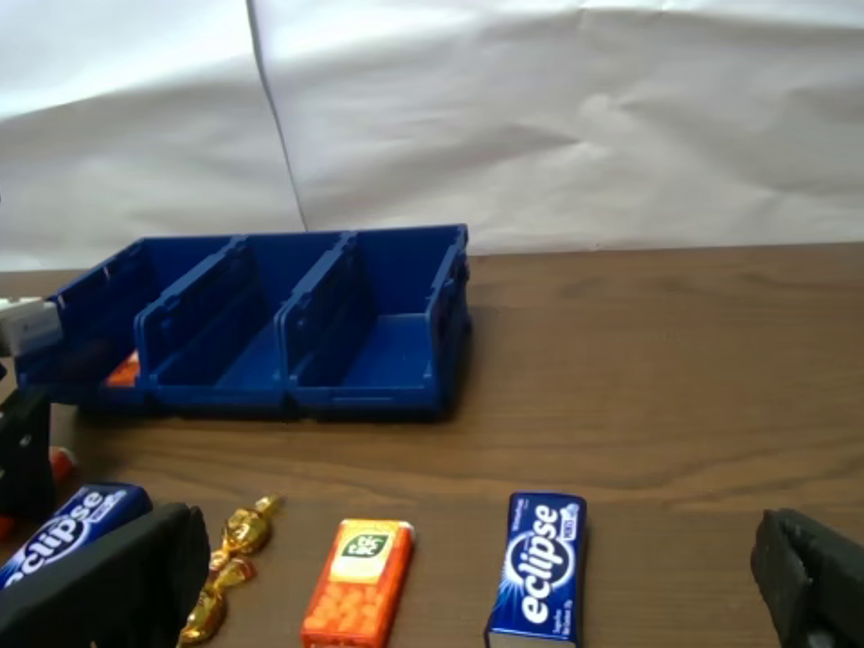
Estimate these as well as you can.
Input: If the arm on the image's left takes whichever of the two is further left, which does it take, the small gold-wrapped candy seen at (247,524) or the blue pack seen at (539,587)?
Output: the small gold-wrapped candy
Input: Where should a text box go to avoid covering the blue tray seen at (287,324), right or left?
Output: right
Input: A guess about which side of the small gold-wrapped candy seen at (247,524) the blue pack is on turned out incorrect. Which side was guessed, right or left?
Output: left
